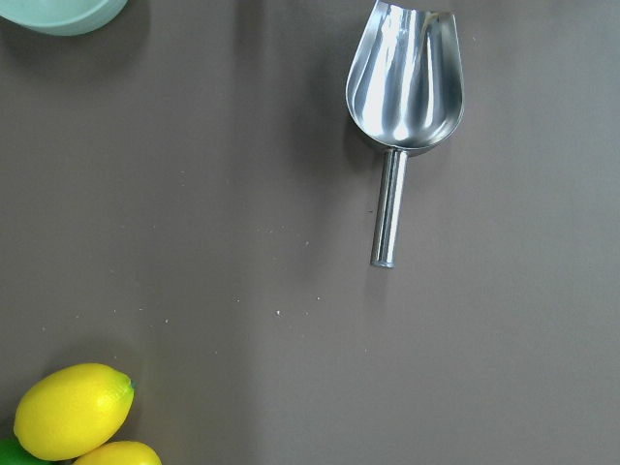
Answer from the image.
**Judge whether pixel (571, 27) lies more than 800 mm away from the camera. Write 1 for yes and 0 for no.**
0

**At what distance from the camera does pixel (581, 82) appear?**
Roughly 413 mm from the viewpoint.

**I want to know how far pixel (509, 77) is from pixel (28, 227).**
Straight line: 452 mm.

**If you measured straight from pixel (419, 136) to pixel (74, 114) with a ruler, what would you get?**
I get 305 mm.

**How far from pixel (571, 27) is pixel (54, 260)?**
Around 515 mm, point to point.

